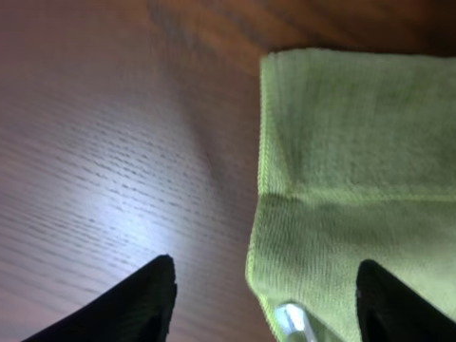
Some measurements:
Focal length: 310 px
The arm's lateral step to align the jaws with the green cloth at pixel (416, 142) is 8 centimeters right.
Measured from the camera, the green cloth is 15 centimeters away.
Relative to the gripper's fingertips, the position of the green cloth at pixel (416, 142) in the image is higher.
